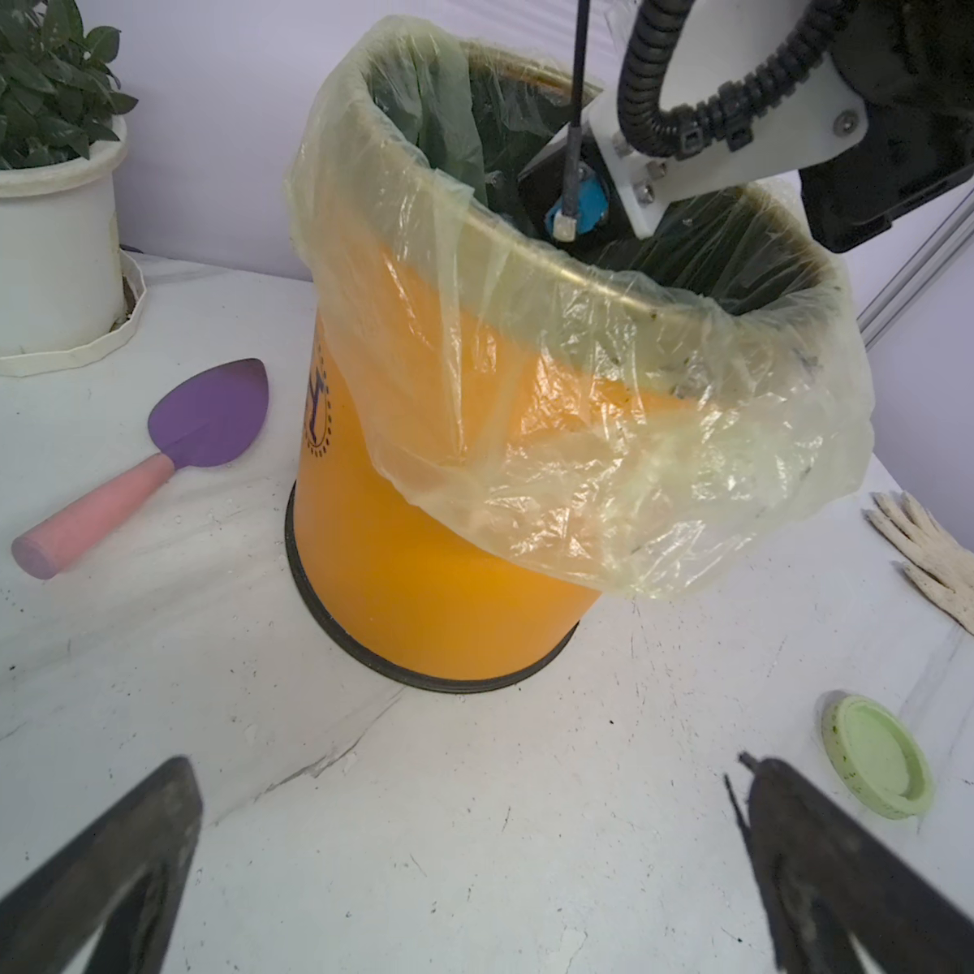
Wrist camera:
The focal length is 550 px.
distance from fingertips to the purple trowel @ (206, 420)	0.381 meters
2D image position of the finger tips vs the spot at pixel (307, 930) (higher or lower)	higher
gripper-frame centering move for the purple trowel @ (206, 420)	left: 0.204 meters, then down: 0.057 meters
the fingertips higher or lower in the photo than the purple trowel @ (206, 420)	lower
